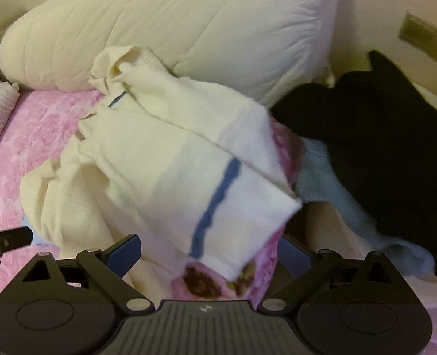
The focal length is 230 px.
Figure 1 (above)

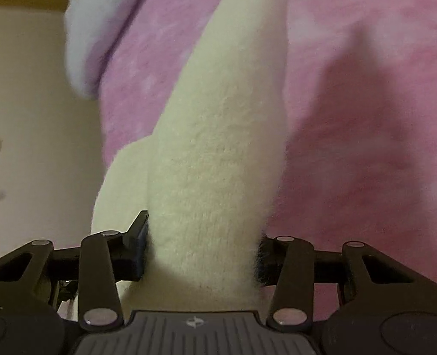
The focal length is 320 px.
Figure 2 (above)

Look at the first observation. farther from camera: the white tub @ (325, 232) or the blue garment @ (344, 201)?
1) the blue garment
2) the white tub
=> 2) the white tub
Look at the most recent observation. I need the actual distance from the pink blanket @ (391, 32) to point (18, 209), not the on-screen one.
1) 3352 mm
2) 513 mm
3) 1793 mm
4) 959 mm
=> 3) 1793 mm
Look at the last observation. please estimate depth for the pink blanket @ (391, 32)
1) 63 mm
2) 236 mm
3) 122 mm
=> 2) 236 mm
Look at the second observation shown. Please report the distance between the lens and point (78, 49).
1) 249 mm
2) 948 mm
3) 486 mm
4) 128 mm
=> 2) 948 mm
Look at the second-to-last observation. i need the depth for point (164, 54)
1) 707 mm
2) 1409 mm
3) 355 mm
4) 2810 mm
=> 3) 355 mm
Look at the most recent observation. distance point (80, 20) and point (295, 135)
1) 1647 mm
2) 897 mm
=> 2) 897 mm
